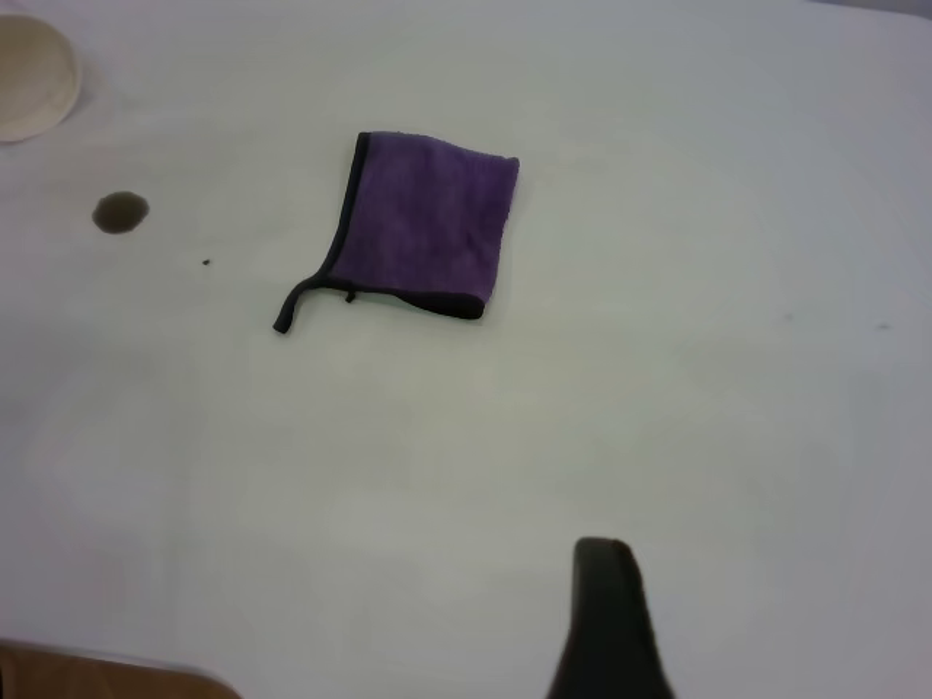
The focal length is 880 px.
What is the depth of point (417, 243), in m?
0.57
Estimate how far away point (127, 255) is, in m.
0.57
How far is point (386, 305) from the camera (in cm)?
55.6
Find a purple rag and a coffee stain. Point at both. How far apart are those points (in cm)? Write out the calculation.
Purple rag: at (428, 222), depth ~ 57.3 cm
Coffee stain: at (120, 213), depth ~ 58.7 cm
Difference in the image plane ~ 20.3 cm
Depth difference = 58.7 - 57.3 = 1.4 cm
Straight-line distance = sqrt(difference in the image plane**2 + depth difference**2) = sqrt(20.3**2 + 1.4**2) = 20.3 cm
